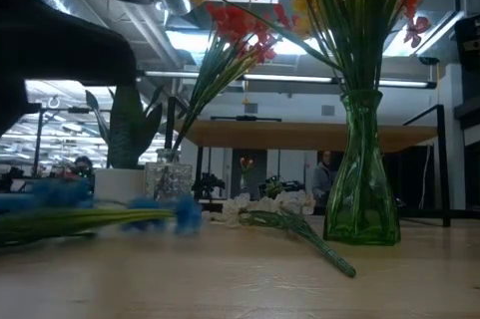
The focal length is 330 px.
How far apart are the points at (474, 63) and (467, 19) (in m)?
0.051
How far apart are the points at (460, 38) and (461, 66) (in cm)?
2.9
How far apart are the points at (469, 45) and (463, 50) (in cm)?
0.7
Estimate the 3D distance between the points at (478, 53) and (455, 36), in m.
0.031
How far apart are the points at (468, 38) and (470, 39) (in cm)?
0.3
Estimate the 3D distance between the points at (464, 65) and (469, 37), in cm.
2.8
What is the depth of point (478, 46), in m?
0.330
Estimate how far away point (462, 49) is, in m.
0.341
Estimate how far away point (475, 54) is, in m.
0.348
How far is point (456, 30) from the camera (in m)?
0.338
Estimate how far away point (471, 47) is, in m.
0.337
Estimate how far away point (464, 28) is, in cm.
33.8
